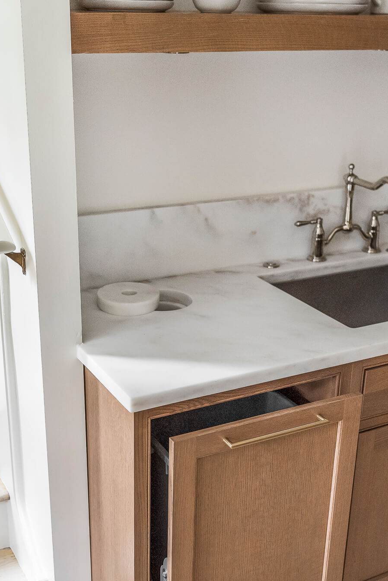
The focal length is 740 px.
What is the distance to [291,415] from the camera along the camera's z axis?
1.50 meters

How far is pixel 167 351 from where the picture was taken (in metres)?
1.57

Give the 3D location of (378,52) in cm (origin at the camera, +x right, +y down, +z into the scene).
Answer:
(54, -69, 218)

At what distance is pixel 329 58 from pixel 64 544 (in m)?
1.49

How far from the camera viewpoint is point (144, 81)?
187 cm

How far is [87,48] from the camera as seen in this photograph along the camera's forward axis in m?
1.43

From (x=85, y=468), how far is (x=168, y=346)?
15.0 inches

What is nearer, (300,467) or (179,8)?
(300,467)

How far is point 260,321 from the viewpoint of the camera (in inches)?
69.1

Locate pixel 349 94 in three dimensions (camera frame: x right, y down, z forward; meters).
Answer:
(0.46, -0.57, 2.18)

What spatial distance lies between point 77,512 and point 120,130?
0.94 m

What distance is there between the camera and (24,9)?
1357 mm

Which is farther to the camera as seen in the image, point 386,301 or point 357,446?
point 386,301

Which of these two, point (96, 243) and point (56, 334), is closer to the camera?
point (56, 334)

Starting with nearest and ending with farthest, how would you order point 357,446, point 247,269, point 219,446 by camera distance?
point 219,446
point 357,446
point 247,269

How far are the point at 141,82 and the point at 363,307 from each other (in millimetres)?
885

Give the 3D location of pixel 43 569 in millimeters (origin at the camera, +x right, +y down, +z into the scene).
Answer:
(-375, 695, 1825)

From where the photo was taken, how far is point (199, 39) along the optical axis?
5.06ft

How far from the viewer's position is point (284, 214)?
2159 millimetres

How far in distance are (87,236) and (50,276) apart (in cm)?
35

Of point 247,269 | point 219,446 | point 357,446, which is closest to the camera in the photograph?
point 219,446

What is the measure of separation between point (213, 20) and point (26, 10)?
1.30 ft

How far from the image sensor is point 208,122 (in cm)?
199
